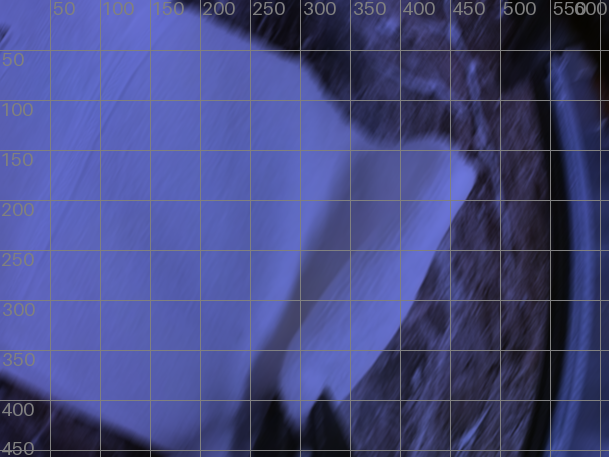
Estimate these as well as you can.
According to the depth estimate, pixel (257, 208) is ten centimetres from the camera.
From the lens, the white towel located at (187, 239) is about nine centimetres away.
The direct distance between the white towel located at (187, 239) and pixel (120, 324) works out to three centimetres.
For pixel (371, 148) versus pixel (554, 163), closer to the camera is pixel (371, 148).
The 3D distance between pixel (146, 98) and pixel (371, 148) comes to eight centimetres.
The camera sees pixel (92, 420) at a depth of seven centimetres.
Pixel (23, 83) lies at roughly seven centimetres from the camera.
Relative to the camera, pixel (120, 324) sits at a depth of eight centimetres.
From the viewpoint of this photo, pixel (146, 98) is eight centimetres away.
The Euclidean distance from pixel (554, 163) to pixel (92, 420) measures thirty-five centimetres.
